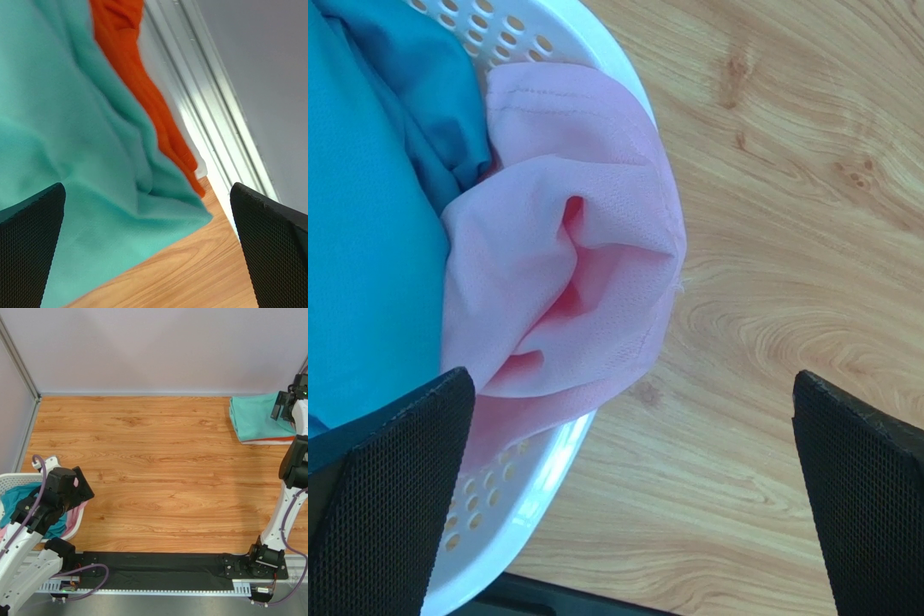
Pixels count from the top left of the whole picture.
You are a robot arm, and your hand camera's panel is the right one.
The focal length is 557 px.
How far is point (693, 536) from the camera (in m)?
0.316
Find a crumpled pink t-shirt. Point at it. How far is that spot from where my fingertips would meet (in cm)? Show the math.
Where the fingertips would meet: pixel (632, 384), depth ≈ 14.9 cm
Crumpled pink t-shirt: pixel (568, 269), depth ≈ 17.8 cm
Ahead = object depth − fingertip depth = 17.8 − 14.9 = 2.9 cm
Right of the fingertips ≈ -2.0 cm
Down from the fingertips ≈ -3.3 cm
Distance = √(ahead² + right² + down²) = √(2.9² + (-2.0)² + (-3.3)²) = 4.8 cm
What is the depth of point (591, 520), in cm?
30.0
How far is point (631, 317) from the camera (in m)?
0.173
